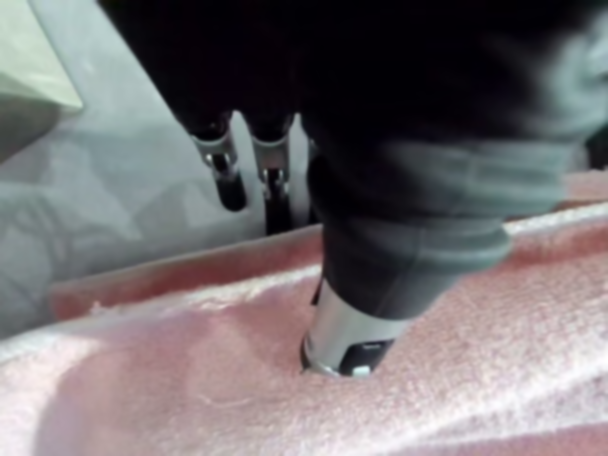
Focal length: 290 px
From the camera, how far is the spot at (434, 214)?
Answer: 2.2 in
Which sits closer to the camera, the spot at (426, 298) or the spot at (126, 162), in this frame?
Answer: the spot at (426, 298)
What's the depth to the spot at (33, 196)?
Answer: 5.7 in
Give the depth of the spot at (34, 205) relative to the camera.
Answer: 5.8 in
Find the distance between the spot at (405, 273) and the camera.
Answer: 2.5 in
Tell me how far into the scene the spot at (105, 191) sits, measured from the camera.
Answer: 5.8 in
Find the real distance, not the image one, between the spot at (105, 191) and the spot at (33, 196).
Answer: 1.5 in
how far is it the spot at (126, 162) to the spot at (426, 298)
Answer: 5.9 in
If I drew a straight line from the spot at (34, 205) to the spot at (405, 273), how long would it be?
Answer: 7.3 in
